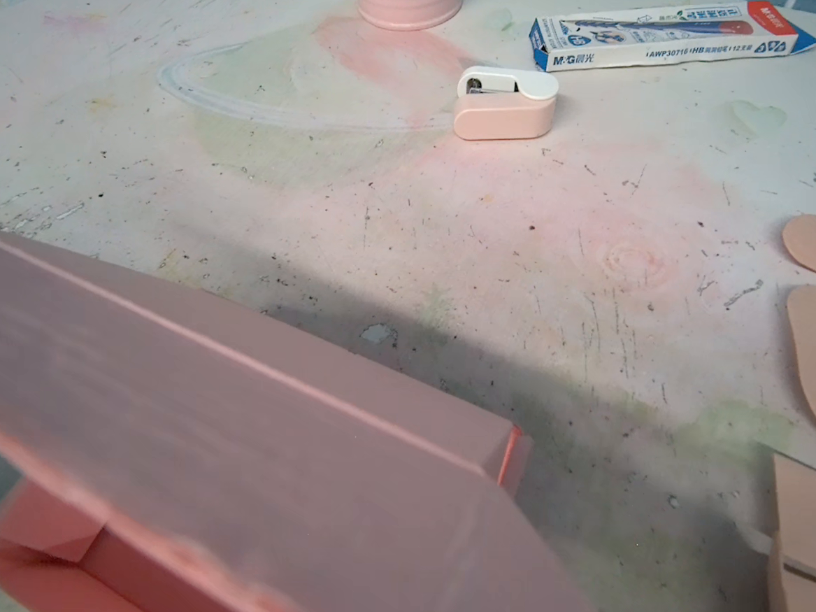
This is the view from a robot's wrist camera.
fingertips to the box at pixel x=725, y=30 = 16.3 inches
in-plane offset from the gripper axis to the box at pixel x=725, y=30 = right: 8.8 inches, then up: 3.6 inches
